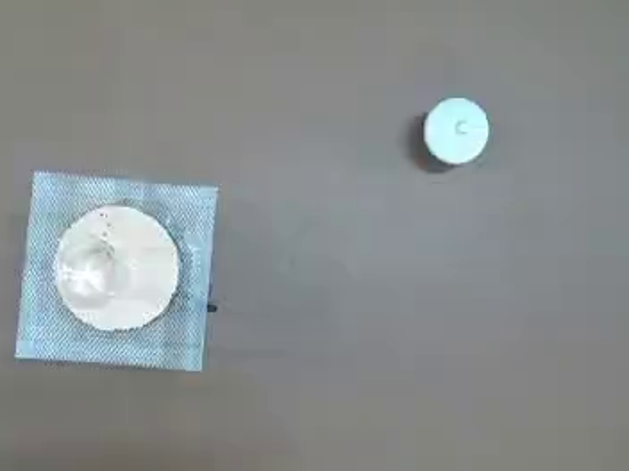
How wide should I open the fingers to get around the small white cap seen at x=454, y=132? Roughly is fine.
Around 5 cm across.

